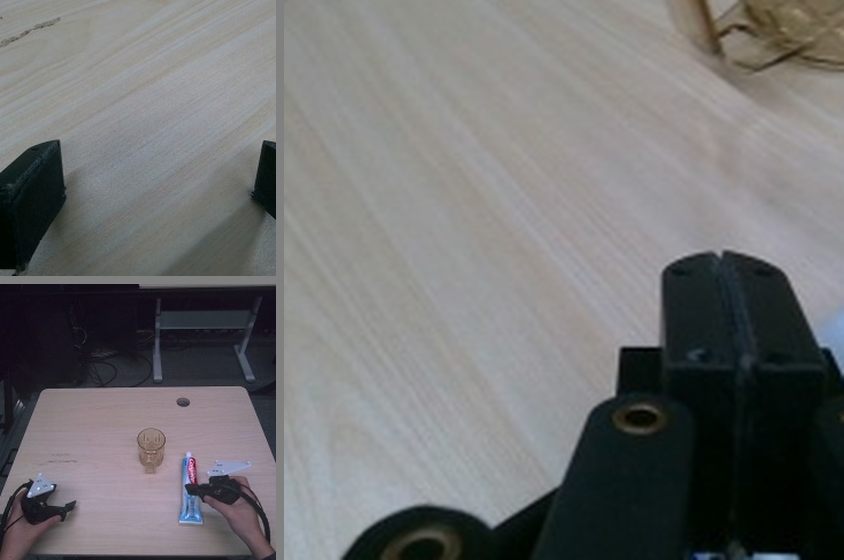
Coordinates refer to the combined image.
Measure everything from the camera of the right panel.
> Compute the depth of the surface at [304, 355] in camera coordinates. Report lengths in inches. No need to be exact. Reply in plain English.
The distance from the camera to the surface at [304, 355] is 8 in.
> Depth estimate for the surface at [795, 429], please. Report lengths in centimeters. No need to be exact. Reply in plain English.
The estimated depth of the surface at [795, 429] from the camera is 7 cm.
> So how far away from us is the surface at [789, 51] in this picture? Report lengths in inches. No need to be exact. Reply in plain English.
The distance between the lens and the surface at [789, 51] is 8 in.
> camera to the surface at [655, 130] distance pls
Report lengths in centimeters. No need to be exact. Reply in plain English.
Measured from the camera, the surface at [655, 130] is 21 cm away.
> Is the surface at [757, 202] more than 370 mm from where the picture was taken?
No.
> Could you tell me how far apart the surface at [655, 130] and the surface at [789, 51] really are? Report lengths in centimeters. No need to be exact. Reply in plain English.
The distance from the surface at [655, 130] to the surface at [789, 51] is 5 cm.
